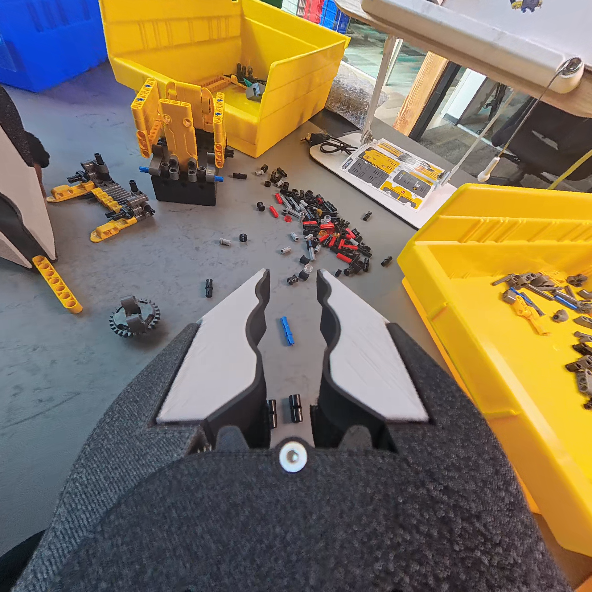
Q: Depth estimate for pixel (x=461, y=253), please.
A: Approximately 23.9 centimetres
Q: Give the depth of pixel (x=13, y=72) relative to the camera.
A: Approximately 28.6 centimetres
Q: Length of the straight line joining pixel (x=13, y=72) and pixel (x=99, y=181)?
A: Approximately 20.8 centimetres
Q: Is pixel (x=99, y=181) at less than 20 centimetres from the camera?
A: Nope
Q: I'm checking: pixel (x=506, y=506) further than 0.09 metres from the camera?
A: Nope
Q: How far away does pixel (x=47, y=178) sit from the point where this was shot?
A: Approximately 23.4 centimetres
